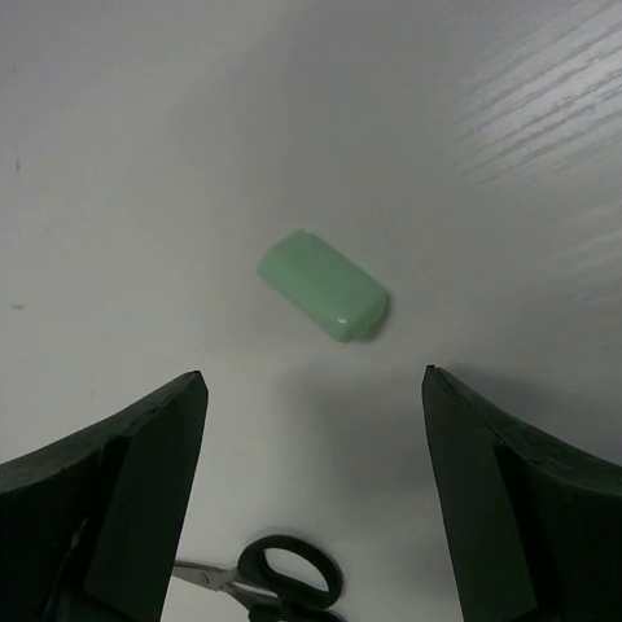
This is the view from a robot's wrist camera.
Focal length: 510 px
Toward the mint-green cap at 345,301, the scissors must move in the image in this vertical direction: up.
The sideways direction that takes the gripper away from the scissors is right.
